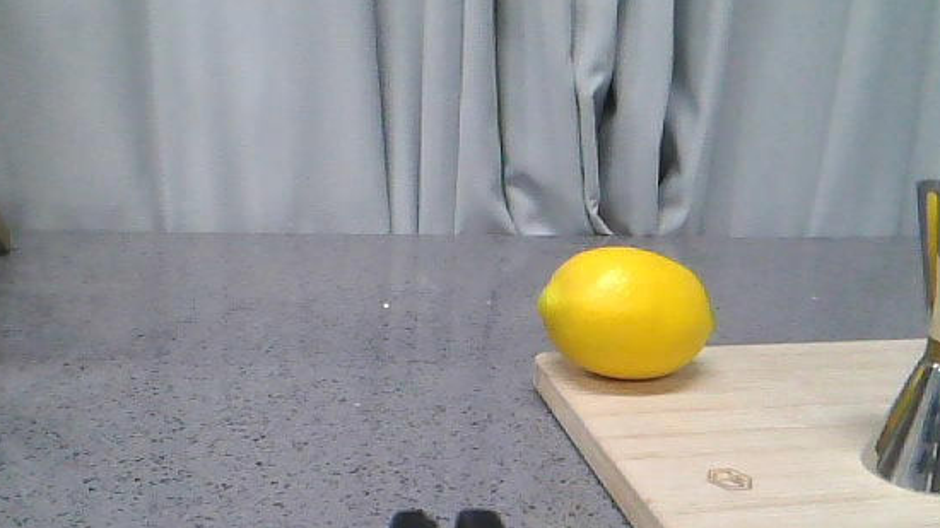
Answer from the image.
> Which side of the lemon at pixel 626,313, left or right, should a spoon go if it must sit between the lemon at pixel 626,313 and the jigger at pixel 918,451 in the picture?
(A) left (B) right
B
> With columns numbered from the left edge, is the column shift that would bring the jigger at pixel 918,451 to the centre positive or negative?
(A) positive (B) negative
B
